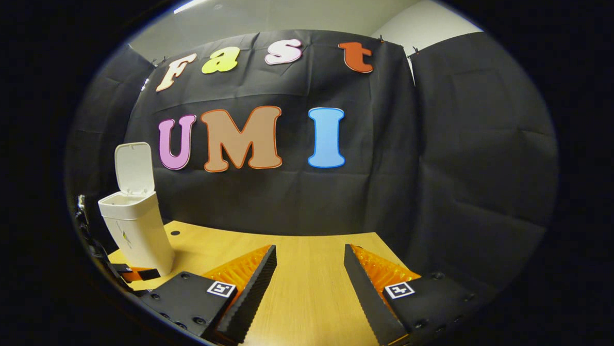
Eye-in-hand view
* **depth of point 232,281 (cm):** 7.7
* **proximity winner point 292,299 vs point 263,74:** point 292,299
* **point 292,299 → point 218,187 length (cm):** 57.7
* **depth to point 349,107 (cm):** 68.1
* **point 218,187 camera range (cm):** 66.5
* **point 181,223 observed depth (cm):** 68.3
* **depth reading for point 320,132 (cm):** 67.6
